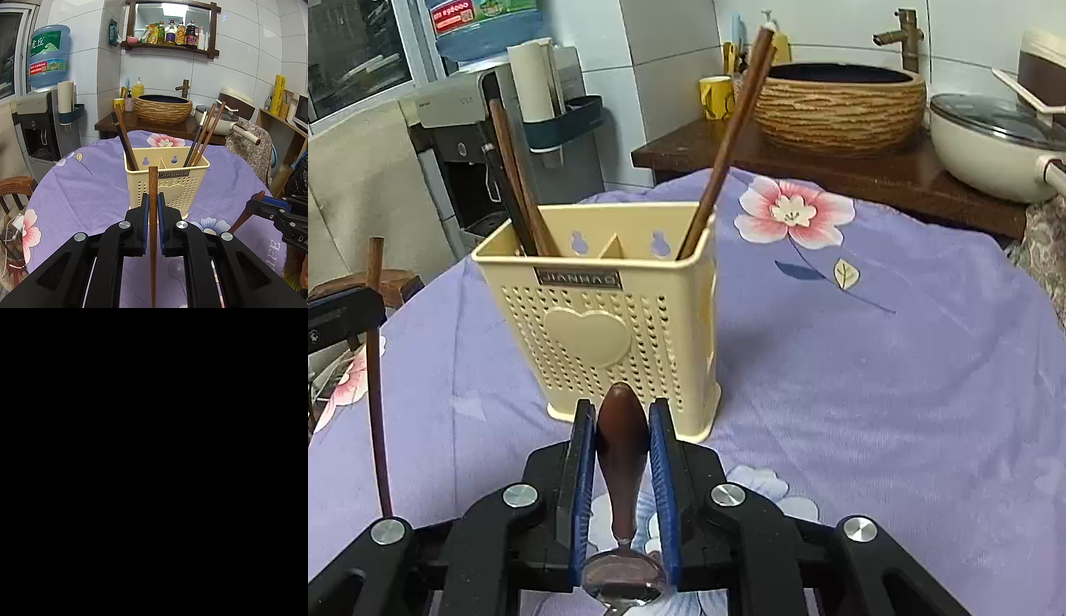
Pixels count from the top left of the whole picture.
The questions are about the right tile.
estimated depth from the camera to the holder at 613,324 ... 24.7cm
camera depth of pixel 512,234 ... 28.4cm
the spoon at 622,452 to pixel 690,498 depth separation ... 3.5cm
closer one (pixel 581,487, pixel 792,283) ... Pixel 581,487
